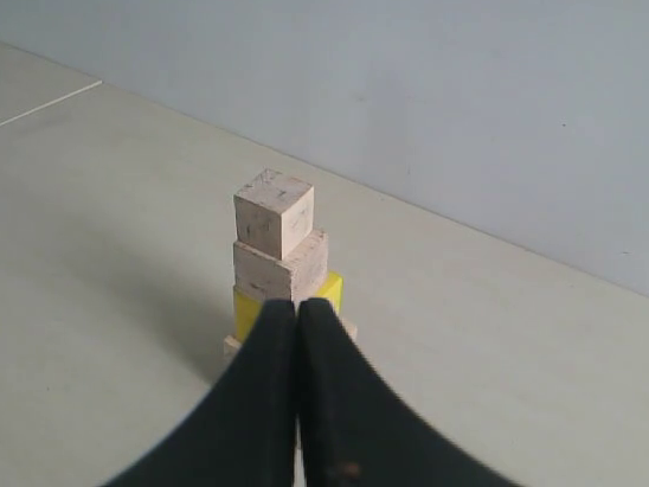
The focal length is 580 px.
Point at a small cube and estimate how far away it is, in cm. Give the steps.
Pixel: (274, 205)
Endpoints: (235, 195), (311, 229)
Span in pixels = √((311 - 235)² + (229 - 195)²) = 83 px
Real span ≈ 6.0 cm
Depth = focal length × real span / span in pixels = 580 × 6.0 / 83 = 41.9 cm
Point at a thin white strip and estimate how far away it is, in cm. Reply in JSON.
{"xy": [97, 83], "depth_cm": 106.4}
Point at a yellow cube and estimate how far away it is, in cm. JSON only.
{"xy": [248, 308], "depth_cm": 44.5}
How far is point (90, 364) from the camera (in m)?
0.556
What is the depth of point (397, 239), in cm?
70.7
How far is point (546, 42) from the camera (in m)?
0.570
